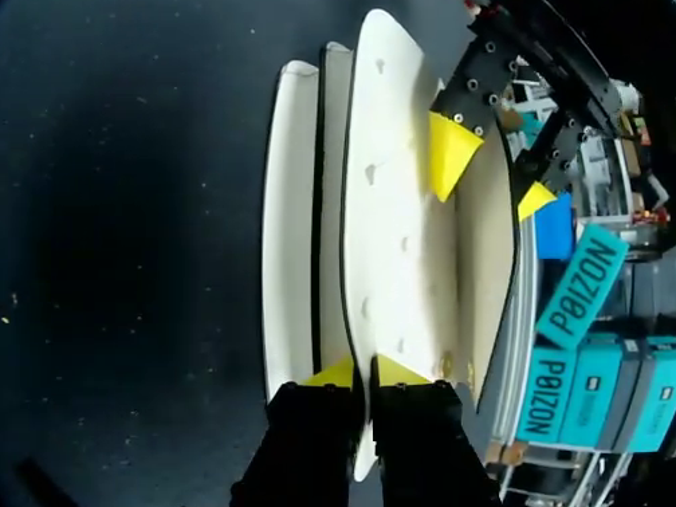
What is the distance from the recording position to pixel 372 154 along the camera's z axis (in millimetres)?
100

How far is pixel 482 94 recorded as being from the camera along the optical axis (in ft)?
0.322

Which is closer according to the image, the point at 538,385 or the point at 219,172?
the point at 219,172

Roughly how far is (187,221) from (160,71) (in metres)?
0.068

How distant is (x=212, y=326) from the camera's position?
0.106 m

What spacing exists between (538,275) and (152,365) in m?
0.862

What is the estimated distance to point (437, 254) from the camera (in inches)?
5.72

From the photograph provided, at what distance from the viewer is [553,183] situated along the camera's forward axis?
0.387 feet

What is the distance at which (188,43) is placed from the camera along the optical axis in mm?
91

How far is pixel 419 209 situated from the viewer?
12.9cm

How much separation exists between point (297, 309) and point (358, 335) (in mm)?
40

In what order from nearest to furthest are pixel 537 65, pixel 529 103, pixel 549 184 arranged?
1. pixel 537 65
2. pixel 549 184
3. pixel 529 103

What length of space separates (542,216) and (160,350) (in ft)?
2.797

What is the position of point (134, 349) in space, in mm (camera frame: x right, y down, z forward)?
(-78, 36, 83)

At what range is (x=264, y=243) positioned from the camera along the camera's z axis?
0.123 meters

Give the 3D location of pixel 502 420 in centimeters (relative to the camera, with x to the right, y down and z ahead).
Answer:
(50.9, 54.4, 68.2)

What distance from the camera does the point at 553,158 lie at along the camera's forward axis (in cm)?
11.3

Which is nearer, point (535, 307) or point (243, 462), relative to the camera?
point (243, 462)

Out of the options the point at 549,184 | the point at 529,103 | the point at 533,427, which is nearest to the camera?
the point at 549,184

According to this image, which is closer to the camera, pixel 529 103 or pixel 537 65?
pixel 537 65

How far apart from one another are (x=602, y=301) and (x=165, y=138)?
2.892ft

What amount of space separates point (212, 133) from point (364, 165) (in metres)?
0.067

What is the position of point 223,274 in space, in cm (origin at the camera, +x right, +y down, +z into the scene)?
(-4.8, 0.9, 11.1)
